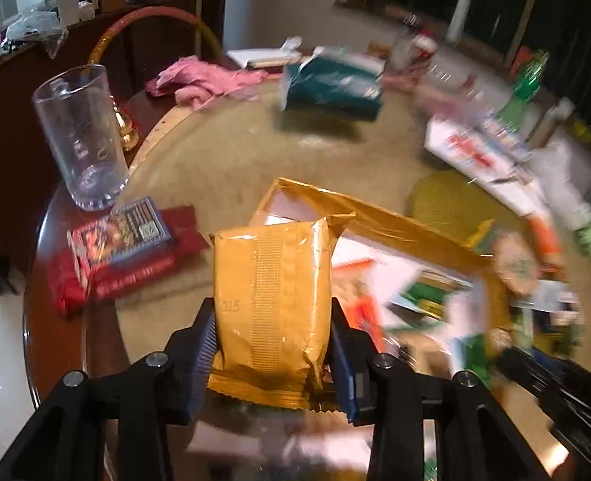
Guess how far the spot at pixel [266, 340] is from the lens. Measure in m. -> 0.099 m
Find the yellow-orange snack packet. Give the pixel, then the depth in m. -> [272, 294], 0.102 m
Check whether the camera can see a red box. Return a boolean. -> True
Can you see whether the spot at pixel [290, 10] or the spot at pixel [245, 248] is farther from the camera? -> The spot at pixel [290, 10]
Point to a gold tray, then give the depth in m. -> [389, 224], 0.238 m
